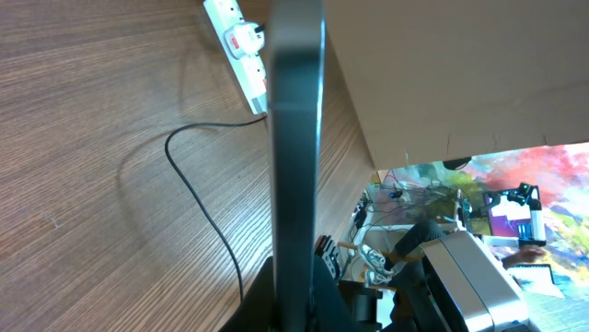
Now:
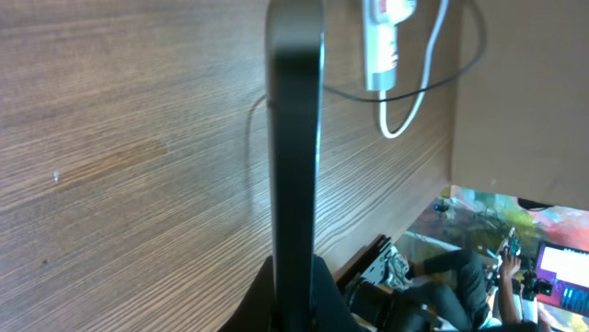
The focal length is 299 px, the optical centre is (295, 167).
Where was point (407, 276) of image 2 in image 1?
[386, 267]
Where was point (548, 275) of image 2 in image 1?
[501, 220]
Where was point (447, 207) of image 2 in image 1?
[401, 192]
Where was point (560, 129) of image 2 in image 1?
[434, 96]
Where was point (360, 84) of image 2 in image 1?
[245, 111]
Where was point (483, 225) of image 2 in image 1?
[435, 196]
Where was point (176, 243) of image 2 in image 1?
[93, 309]
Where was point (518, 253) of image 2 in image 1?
[470, 210]
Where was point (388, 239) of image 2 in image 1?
[329, 237]
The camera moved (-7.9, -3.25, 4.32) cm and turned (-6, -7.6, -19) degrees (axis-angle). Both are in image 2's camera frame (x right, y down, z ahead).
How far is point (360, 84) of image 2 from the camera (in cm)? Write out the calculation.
Match in image 1: (245, 111)
Lens distortion: small
Corrected for the turn = (245, 111) rotated by (6, 7.6, 19) degrees = (310, 72)
Shift in x = 310 - 360 = -50 px
Pixels from centre = 310 - 295 = 15 px
Depth = (focal length * move right - pixels from centre * move ahead) / shift = (299 * (-7.9) - 15 * 4.32) / (-50) = (-2362.1 - 64.8) / (-50) = -2426.9 / (-50) = 48.5 cm
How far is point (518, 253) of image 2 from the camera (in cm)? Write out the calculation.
Match in image 1: (470, 210)
Lens distortion: small
Corrected for the turn = (470, 210) rotated by (6, 7.6, 19) degrees = (502, 246)
Shift in x = 502 - 518 = -16 px
Pixels from centre = 502 - 295 = 207 px
Depth = (focal length * move right - pixels from centre * move ahead) / shift = (299 * (-7.9) - 207 * 4.32) / (-16) = (-2362.1 - 894.24) / (-16) = -3256.34 / (-16) = 203.5 cm
